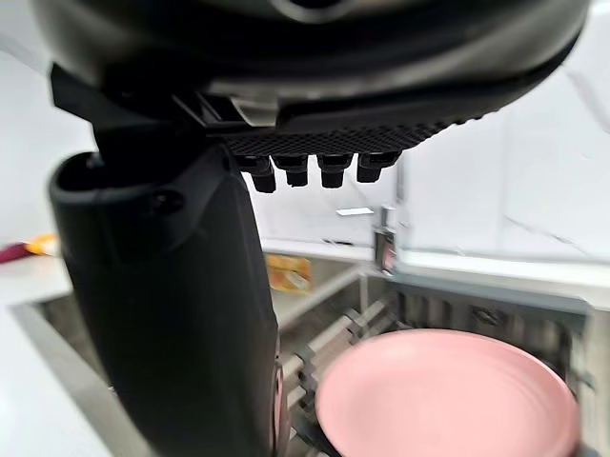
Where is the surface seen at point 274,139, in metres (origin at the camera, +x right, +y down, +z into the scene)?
(-0.009, -0.023, 0.071)

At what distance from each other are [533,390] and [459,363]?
0.060m

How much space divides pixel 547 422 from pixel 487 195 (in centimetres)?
32.0

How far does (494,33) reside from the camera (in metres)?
0.044

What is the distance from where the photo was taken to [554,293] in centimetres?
29.4

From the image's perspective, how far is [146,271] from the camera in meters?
0.047

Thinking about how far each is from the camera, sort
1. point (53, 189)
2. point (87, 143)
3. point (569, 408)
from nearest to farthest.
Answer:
point (53, 189) < point (569, 408) < point (87, 143)

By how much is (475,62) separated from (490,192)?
445mm

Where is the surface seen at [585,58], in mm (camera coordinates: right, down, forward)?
(333, -213, 336)

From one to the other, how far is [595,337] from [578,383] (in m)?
0.074

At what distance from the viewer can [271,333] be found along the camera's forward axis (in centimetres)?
6.8

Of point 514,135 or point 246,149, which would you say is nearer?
point 246,149

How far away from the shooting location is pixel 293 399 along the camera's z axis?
0.245 meters

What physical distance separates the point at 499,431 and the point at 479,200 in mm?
326

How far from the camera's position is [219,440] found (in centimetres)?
6.2

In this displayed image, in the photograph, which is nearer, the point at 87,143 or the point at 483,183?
the point at 483,183

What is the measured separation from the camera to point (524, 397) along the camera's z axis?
211 mm

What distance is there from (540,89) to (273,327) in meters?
0.477

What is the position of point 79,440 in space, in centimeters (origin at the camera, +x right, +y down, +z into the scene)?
(-13.3, 11.9, 16.4)

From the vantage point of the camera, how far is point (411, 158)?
1.578 ft

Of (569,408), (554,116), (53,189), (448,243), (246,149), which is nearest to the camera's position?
(53,189)

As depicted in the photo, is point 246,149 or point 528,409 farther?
point 528,409

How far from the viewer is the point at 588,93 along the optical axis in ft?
1.120
